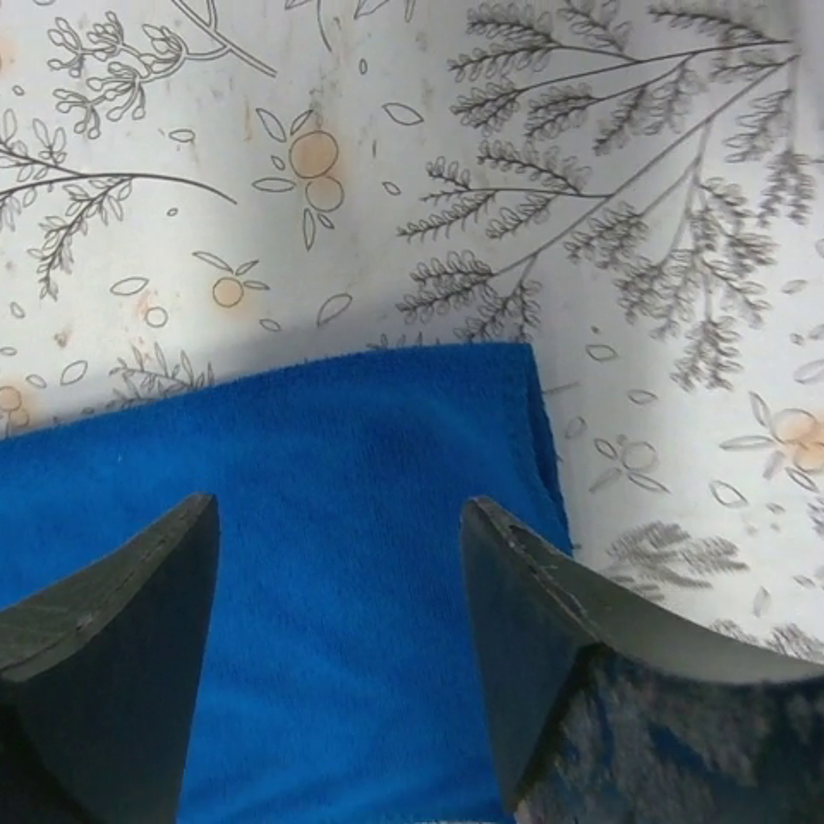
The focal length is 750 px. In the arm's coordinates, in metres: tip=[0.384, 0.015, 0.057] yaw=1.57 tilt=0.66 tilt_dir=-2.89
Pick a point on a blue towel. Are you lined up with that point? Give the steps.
Blue towel: pixel (342, 447)
Going straight down, the gripper lands at: (376, 437)
Offset right in the image ≈ -0.009 m
Offset up in the image ≈ -0.003 m
Image right, in the arm's axes = (cos(yaw), sin(yaw)) = (cos(1.57), sin(1.57)) = (0.001, 1.000)
Image up, in the arm's axes = (-sin(yaw), cos(yaw)) = (-1.000, 0.001)
Move = offset right * image right + offset up * image up = -0.009 * (0.001, 1.000) + (-0.003) * (-1.000, 0.001) = (0.003, -0.009) m
Target = tip + move = (0.384, 0.015) + (0.003, -0.009) = (0.387, 0.006) m
Distance to move = sqrt(0.003^2 + (-0.009)^2) = 0.009 m
Lined up (within 0.02 m)? 0.009 < 0.02, so yes
